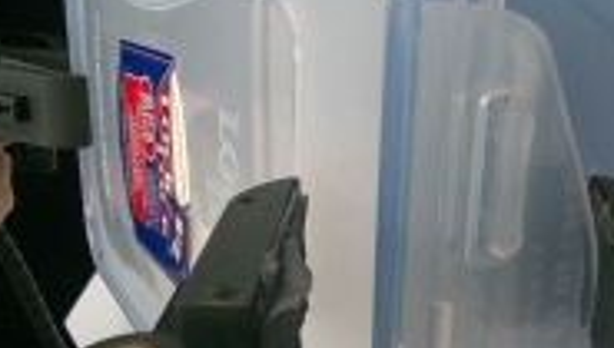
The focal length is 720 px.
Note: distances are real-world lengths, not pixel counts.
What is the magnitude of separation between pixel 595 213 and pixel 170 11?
0.432ft

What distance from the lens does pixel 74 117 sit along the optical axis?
0.238m

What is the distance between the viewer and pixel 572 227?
0.090 meters

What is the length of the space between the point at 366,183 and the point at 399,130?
0.038 ft

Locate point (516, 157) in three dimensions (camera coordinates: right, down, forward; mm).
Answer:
(24, -2, 81)

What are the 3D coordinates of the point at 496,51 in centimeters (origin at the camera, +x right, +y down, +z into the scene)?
(2.1, -1.4, 7.8)

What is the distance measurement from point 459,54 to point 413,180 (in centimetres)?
1.5

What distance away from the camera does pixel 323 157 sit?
0.099m

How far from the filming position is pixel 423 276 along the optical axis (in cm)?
8.1

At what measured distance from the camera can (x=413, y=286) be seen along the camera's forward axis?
8.1cm

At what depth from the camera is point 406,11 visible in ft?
0.250

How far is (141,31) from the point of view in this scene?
215 millimetres

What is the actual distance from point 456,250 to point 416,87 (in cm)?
1.9

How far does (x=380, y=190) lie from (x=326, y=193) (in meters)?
0.016

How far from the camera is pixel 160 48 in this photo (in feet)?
0.659

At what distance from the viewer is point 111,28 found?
0.791ft

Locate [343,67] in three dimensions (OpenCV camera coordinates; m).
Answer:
(0.005, -0.014, 0.093)
